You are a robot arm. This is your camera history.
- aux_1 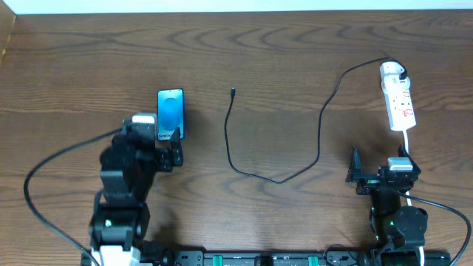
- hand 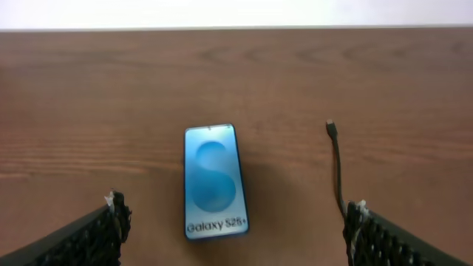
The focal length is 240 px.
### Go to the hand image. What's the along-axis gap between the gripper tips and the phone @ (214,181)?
about 178 millimetres

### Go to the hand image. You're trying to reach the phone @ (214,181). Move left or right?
left

